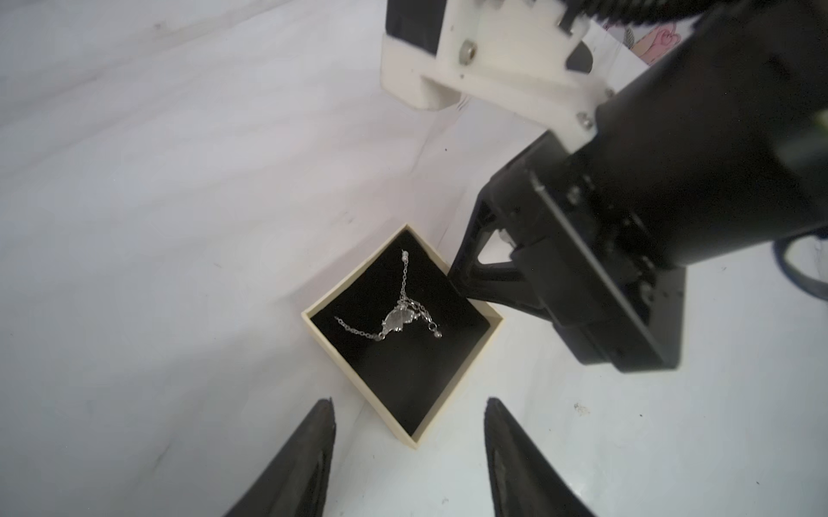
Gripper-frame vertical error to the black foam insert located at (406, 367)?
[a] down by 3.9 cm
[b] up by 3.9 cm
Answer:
a
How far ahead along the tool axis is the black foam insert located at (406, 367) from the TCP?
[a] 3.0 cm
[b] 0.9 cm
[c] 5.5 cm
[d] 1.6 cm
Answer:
c
